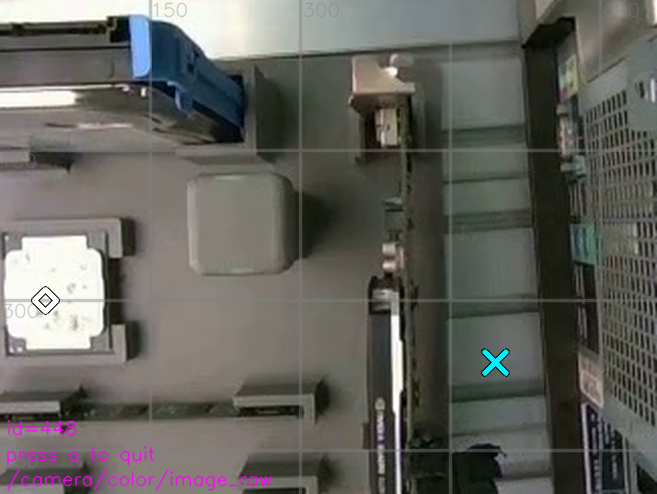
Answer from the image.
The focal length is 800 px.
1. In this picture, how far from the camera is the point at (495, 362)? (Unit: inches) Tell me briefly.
It's roughly 14.5 inches from the lens.
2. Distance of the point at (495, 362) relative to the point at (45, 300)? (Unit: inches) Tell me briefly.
About 8.0 inches apart.
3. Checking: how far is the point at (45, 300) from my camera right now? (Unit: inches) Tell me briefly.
Maybe 14.3 inches.
